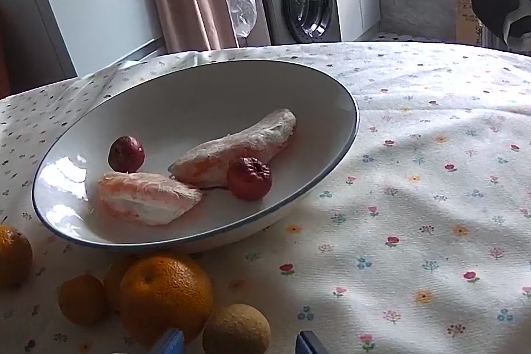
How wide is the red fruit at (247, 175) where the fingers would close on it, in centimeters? roughly 2.5cm
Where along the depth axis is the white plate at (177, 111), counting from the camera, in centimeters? 32.4cm.
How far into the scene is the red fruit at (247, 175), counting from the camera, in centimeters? 23.1cm or so.
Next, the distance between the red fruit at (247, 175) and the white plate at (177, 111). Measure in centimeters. My estimate is 12.6cm.
